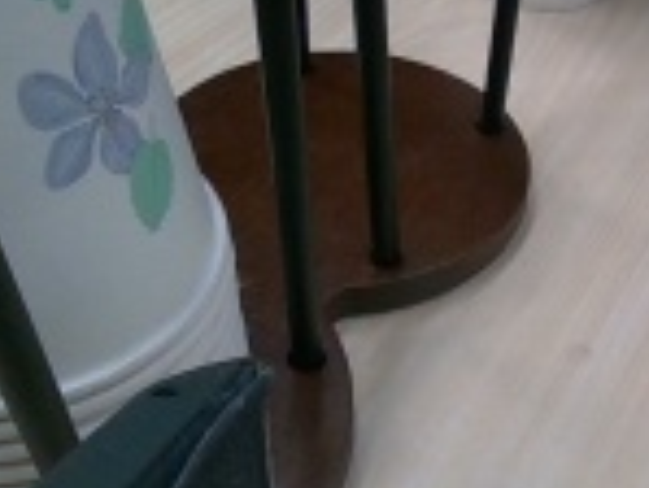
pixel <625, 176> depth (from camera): 28.1cm
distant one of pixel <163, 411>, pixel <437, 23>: pixel <437, 23>
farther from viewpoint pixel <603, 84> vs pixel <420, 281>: pixel <603, 84>
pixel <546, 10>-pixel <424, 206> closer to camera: pixel <424, 206>
